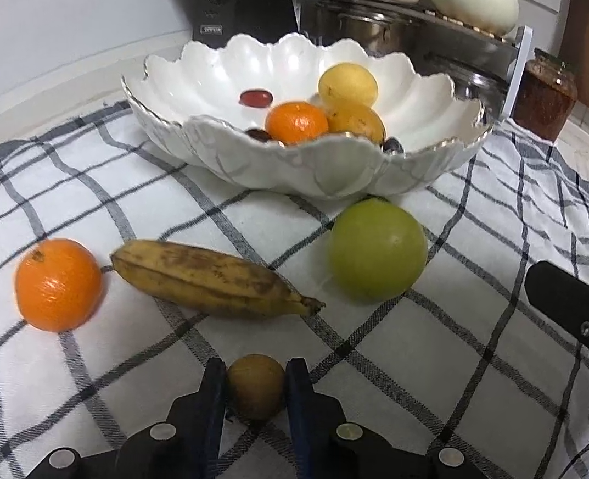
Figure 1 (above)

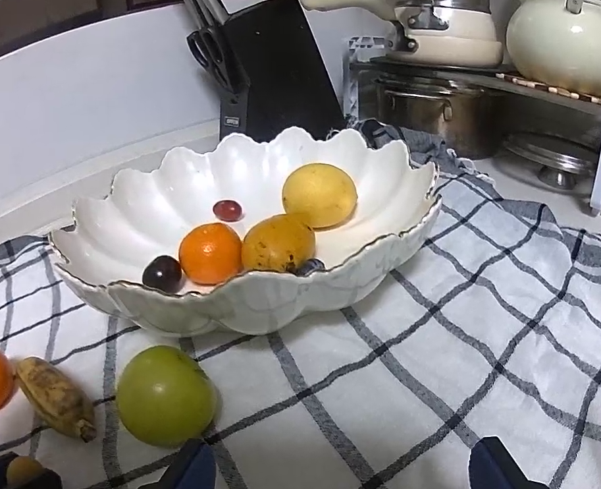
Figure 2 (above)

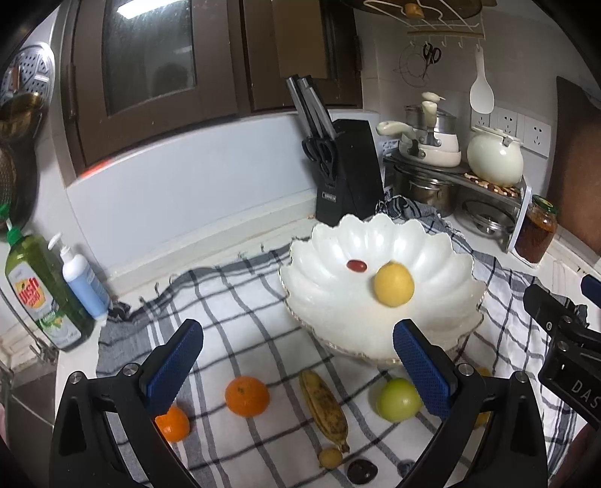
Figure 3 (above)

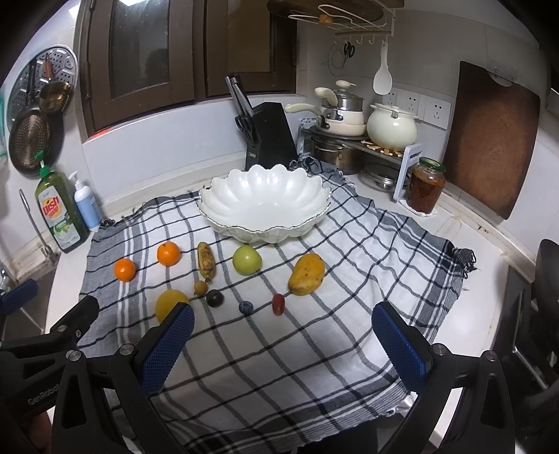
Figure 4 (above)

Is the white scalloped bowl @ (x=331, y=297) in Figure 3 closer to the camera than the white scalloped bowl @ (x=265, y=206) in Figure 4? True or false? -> true
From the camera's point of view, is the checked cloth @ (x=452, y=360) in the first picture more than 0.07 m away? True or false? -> true
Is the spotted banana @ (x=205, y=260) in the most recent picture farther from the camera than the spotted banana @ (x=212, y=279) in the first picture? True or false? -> true
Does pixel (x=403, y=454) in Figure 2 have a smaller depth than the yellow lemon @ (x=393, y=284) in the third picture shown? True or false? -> true
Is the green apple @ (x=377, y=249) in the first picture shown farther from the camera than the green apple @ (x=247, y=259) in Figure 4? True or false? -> false
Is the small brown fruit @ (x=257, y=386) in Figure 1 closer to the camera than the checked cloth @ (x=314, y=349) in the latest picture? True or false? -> true
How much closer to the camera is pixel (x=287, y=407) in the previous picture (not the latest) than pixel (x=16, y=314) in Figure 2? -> 0.09 m
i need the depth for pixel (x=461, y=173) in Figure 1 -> around 0.29 m
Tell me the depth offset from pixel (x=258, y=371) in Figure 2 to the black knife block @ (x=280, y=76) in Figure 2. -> around 0.26 m
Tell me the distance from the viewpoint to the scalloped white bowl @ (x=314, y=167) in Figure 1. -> around 0.16 m
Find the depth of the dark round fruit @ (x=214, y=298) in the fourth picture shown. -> around 0.30 m
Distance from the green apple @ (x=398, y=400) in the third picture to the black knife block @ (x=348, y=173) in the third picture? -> around 0.40 m
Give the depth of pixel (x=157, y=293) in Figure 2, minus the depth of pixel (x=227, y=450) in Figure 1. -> 0.07 m
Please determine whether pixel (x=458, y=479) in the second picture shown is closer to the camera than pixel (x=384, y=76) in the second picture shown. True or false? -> true
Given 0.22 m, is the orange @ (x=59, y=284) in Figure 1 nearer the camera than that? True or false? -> true
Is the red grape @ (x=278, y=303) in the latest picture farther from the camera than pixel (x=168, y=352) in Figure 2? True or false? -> true
